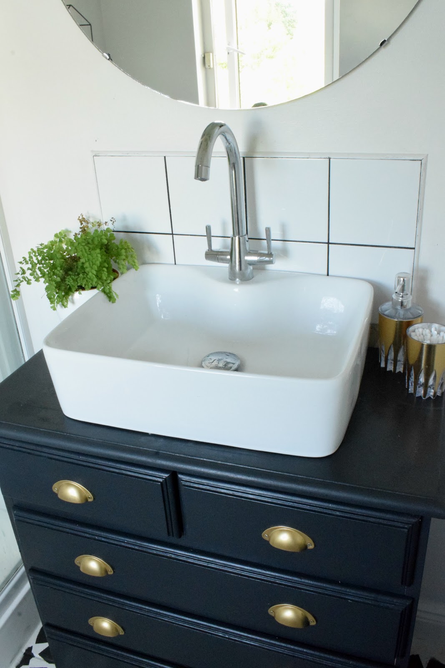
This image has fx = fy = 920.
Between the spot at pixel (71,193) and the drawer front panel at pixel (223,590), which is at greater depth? The spot at pixel (71,193)
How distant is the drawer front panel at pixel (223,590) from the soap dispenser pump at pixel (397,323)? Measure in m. 0.51 meters
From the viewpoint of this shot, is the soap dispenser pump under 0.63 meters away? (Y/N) N
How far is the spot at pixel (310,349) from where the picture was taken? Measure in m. 1.56 meters
